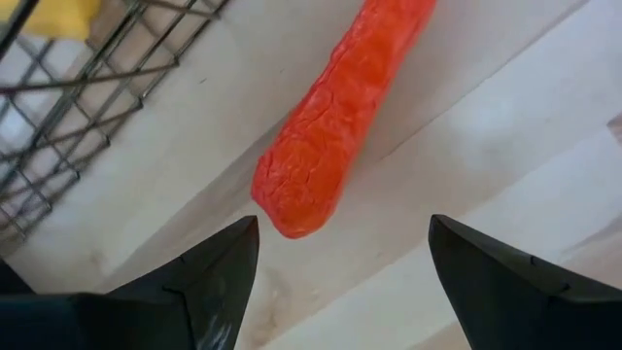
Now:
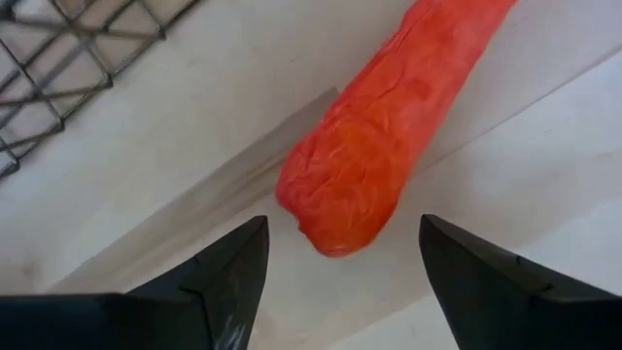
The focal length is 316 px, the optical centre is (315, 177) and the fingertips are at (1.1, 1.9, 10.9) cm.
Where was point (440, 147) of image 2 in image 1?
[408, 126]
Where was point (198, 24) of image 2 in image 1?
[204, 50]
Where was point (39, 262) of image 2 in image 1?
[102, 251]
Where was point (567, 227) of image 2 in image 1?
[525, 181]
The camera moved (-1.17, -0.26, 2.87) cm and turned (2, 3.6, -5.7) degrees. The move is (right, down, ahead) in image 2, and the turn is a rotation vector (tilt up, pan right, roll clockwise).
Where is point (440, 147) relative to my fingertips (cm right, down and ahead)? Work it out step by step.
In image 1: (408, 126)
Lens distortion: small
With the camera's turn undone = (408, 126) rotated by (-2, -3.6, 5.7) degrees = (390, 146)
Parallax in x = 390 − 440 = -50 px
Pixels from centre = 390 − 315 = 75 px
Depth = (focal length × move right − pixels from centre × move ahead) ÷ parallax = (316 × (-1.17) − 75 × 2.87) ÷ (-50) = (-369.72 − 215.25) ÷ (-50) = -584.97 ÷ (-50) = 11.7 cm
Right of the camera = (x − centre x) × depth ÷ focal length = (440 − 315) × 11.7 ÷ 316 = 4.6 cm
Down from the camera = (y − centre y) × depth ÷ focal length = (147 − 177) × 11.7 ÷ 316 = -1.1 cm
From the fingertips = (right, down, depth) − fingertips = (4.6, -1.1, 11.7) − (1.1, 1.9, 10.9) = (3.5, -3.0, 0.8) cm
If I closed now, would that point be between the fingertips? no
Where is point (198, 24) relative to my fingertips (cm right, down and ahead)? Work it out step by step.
In image 1: (204, 50)
Lens distortion: small
With the camera's turn undone = (204, 50) rotated by (-2, -3.6, 5.7) degrees = (196, 48)
Parallax in y = 48 − 24 = 24 px
Pixels from centre = 48 − 177 = -129 px
Depth = (focal length × move down − pixels from centre × move ahead) ÷ parallax = (316 × (-0.26) − (-129) × 2.87) ÷ 24 = (-82.16 − (-370.23)) ÷ 24 = 288.07 ÷ 24 = 12.0 cm
Right of the camera = (x − centre x) × depth ÷ focal length = (198 − 315) × 12.0 ÷ 316 = -4.4 cm
Down from the camera = (y − centre y) × depth ÷ focal length = (24 − 177) × 12.0 ÷ 316 = -5.8 cm
From the fingertips = (right, down, depth) − fingertips = (-4.4, -5.8, 12.0) − (1.1, 1.9, 10.9) = (-5.5, -7.7, 1.1) cm
If I closed now, would that point be between the fingertips? no
